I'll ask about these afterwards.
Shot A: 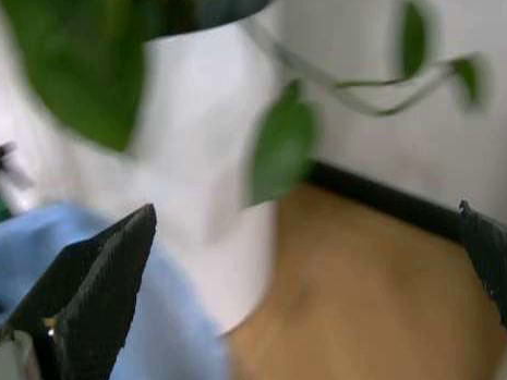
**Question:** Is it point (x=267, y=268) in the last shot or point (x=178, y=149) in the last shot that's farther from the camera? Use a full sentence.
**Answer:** Depth comparison of point (x=267, y=268) in the last shot and point (x=178, y=149) in the last shot: the farther is point (x=267, y=268) in the last shot.

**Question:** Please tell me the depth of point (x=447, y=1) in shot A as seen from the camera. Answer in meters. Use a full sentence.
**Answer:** Along the camera's viewing axis, point (x=447, y=1) in shot A is 0.633m out.

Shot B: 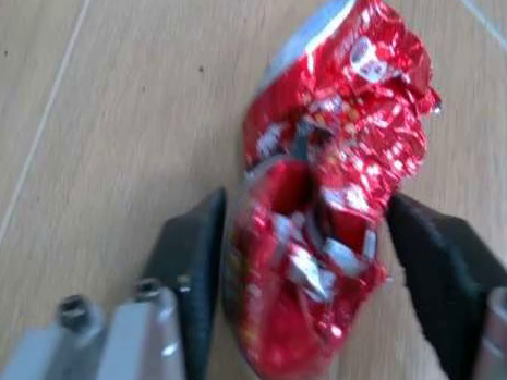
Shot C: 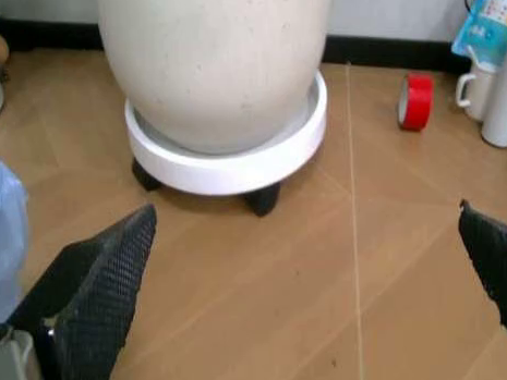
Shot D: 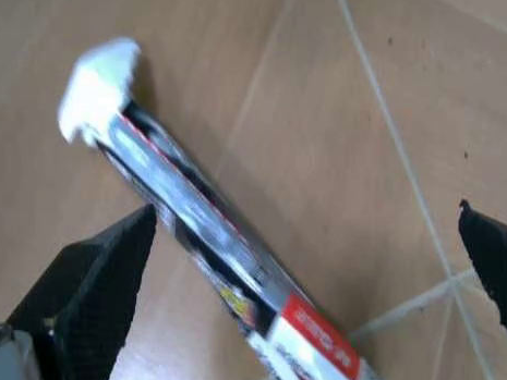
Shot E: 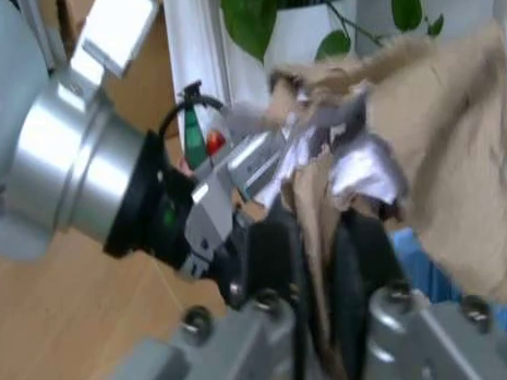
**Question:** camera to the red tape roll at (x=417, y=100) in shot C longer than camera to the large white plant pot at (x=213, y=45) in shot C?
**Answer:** Yes

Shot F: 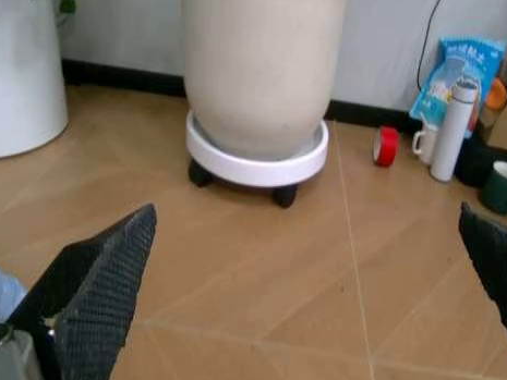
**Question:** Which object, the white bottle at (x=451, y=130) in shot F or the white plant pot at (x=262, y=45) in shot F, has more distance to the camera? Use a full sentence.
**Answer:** For the white bottle at (x=451, y=130) in shot F versus the white plant pot at (x=262, y=45) in shot F, the deeper object is the white bottle.

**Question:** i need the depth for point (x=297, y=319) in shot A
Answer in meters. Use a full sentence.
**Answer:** Looking through the camera, point (x=297, y=319) in shot A is about 0.651m away.

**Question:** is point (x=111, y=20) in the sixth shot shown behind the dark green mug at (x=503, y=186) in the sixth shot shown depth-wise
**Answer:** Yes

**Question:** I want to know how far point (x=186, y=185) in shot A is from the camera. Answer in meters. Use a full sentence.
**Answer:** The depth at point (x=186, y=185) in shot A is 0.514m.

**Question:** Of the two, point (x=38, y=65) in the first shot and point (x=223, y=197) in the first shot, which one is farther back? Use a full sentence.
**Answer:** Between point (x=38, y=65) in the first shot and point (x=223, y=197) in the first shot, the greater distance from the camera belongs to point (x=223, y=197) in the first shot.

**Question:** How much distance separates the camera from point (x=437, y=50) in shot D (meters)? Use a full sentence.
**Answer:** Seen from the camera, point (x=437, y=50) in shot D lies at a depth of 0.242m.

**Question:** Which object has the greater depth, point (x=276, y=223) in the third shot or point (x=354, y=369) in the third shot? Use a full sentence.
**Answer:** Of point (x=276, y=223) in the third shot and point (x=354, y=369) in the third shot, the one with the larger depth is point (x=276, y=223) in the third shot.

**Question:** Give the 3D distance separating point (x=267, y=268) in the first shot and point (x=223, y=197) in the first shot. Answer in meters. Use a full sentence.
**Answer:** Measured point to point, point (x=267, y=268) in the first shot and point (x=223, y=197) in the first shot are 0.191m apart.

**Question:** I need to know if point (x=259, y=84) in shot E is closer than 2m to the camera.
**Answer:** Yes

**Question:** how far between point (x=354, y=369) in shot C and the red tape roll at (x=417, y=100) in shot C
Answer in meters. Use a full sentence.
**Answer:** The real-world distance between point (x=354, y=369) in shot C and the red tape roll at (x=417, y=100) in shot C is approximately 0.469m.

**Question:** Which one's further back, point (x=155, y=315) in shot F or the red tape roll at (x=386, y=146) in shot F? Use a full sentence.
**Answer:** Depth comparison of point (x=155, y=315) in shot F and the red tape roll at (x=386, y=146) in shot F: the farther is the red tape roll at (x=386, y=146) in shot F.

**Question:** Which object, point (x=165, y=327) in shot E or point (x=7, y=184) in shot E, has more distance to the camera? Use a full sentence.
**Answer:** Seen from the camera, of point (x=165, y=327) in shot E and point (x=7, y=184) in shot E the further one is point (x=165, y=327) in shot E.

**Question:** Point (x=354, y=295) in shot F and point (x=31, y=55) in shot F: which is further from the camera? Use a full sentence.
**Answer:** Of point (x=354, y=295) in shot F and point (x=31, y=55) in shot F, the camera is farther from point (x=31, y=55) in shot F.

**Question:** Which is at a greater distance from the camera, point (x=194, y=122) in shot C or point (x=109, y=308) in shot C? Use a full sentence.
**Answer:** Between point (x=194, y=122) in shot C and point (x=109, y=308) in shot C, the greater distance from the camera belongs to point (x=194, y=122) in shot C.

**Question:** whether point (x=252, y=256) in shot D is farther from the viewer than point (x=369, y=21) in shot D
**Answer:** No

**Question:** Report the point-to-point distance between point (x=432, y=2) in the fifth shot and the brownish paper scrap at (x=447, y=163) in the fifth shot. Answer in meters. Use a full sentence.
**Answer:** The 3D distance between point (x=432, y=2) in the fifth shot and the brownish paper scrap at (x=447, y=163) in the fifth shot comes to 1.074m.

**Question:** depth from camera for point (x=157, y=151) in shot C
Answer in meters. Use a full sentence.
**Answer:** Point (x=157, y=151) in shot C sits 0.597m from the camera.

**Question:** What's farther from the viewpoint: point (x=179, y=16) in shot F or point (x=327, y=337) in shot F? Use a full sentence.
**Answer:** Given point (x=179, y=16) in shot F and point (x=327, y=337) in shot F, the farther one from the lens is point (x=179, y=16) in shot F.

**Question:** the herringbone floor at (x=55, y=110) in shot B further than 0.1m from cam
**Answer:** Yes

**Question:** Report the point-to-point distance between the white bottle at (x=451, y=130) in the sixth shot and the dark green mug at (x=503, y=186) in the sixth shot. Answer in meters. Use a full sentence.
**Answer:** The distance separating the white bottle at (x=451, y=130) in the sixth shot and the dark green mug at (x=503, y=186) in the sixth shot is roughly 0.181m.

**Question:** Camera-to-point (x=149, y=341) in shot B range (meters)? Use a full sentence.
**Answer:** Point (x=149, y=341) in shot B sits 0.078m from the camera.

